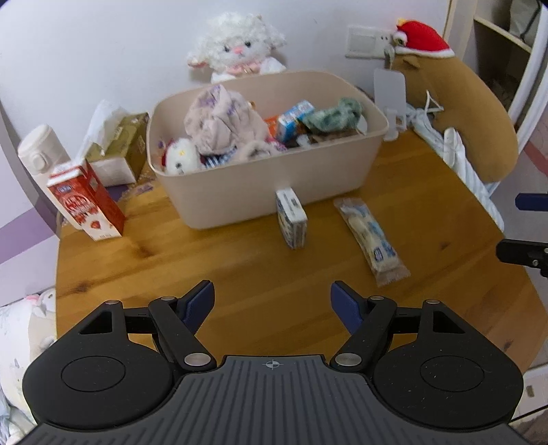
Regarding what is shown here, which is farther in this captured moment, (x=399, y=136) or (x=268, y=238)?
(x=399, y=136)

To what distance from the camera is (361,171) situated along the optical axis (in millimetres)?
328

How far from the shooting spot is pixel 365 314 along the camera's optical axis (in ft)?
0.312

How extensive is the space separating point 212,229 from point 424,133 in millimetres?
478

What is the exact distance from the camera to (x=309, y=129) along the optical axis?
1.181ft

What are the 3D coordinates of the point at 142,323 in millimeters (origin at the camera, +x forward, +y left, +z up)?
(82, 51, -37)

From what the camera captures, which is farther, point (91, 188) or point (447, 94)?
point (447, 94)

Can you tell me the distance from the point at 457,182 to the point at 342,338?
1.183 ft

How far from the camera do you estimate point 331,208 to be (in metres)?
0.363

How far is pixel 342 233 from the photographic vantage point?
1.122 feet

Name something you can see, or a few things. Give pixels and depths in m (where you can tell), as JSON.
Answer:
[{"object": "gold tissue box", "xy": [120, 151], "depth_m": 0.355}, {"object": "beige bin", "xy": [260, 192], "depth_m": 0.299}, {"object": "white lamb plush", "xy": [240, 48], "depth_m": 0.346}, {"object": "clear-wrapped snack bar", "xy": [372, 236]}, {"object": "white bottle", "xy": [38, 154]}, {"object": "small white-blue carton", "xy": [291, 219], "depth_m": 0.279}]

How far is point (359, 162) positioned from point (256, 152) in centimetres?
13.2

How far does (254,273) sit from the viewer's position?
0.312 meters

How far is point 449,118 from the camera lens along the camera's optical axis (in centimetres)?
47.1

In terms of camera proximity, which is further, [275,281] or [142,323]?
[275,281]

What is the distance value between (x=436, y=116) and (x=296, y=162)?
0.478 meters

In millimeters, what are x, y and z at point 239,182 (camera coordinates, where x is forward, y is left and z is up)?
(275, 41, 48)

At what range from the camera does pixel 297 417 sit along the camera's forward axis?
0.141ft
